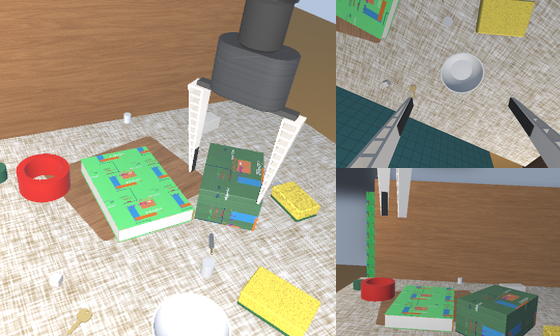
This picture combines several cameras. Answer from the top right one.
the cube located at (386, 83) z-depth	38.8 cm
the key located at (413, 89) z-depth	41.0 cm
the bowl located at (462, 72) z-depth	37.9 cm
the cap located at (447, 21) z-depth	29.8 cm
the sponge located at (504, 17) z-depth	28.7 cm
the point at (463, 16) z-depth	31.8 cm
